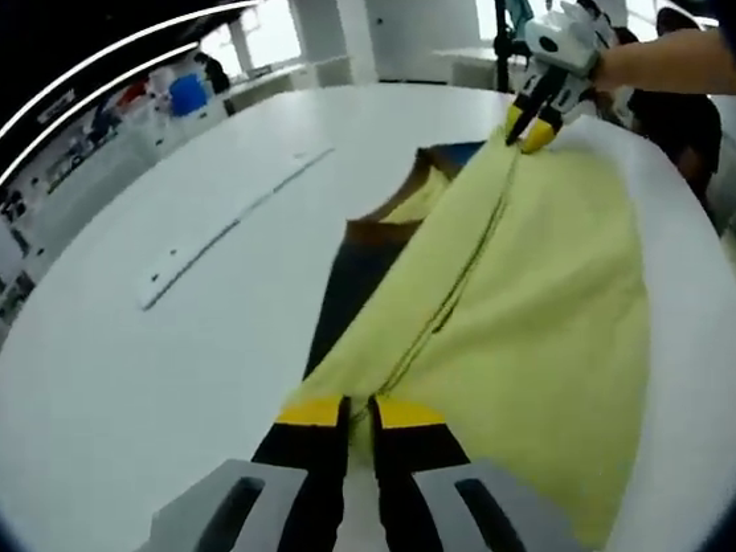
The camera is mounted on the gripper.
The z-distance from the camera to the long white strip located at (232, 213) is 10.7 inches.
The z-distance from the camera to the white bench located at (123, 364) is 6.2 inches.
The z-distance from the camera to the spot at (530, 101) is 9.2 inches.
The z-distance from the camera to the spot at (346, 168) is 11.6 inches.
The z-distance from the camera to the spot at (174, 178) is 16.5 inches.
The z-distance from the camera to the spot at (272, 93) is 92.0 inches.
